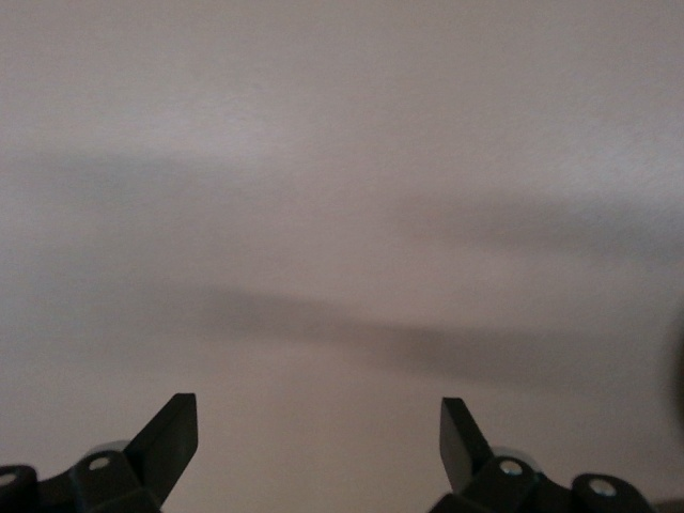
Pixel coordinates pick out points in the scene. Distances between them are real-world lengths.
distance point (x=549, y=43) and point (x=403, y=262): Roughly 14.5 cm.
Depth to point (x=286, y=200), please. Roughly 25.7 cm.
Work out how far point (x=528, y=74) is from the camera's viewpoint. Roughly 22.7 cm.
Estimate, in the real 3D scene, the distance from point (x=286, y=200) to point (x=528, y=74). Roughly 15.5 cm.
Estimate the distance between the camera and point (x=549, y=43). Roughly 22.3 cm.
